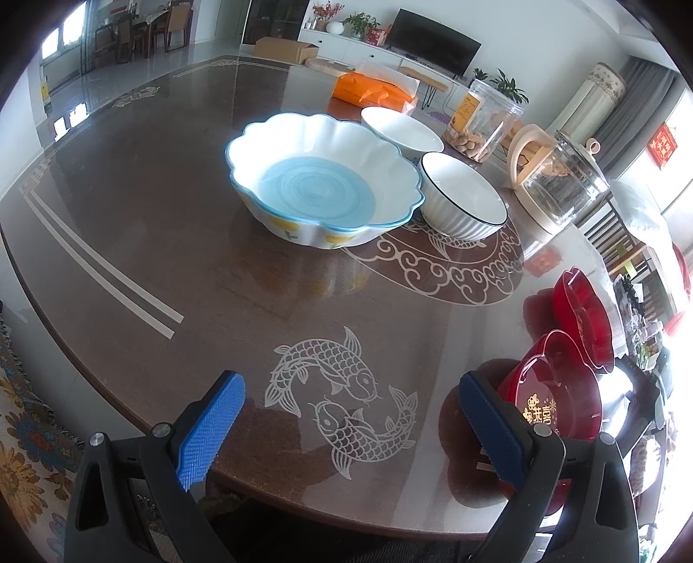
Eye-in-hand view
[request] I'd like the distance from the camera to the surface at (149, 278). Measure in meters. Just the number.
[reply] 0.164
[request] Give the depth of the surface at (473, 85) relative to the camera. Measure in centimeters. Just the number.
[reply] 33.5
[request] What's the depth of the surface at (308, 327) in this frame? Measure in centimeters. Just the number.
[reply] 18.8
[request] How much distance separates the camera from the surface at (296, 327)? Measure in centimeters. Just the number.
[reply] 18.5
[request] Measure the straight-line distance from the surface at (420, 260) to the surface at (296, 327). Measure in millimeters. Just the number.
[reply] 138
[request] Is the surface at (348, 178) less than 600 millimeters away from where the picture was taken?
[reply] yes
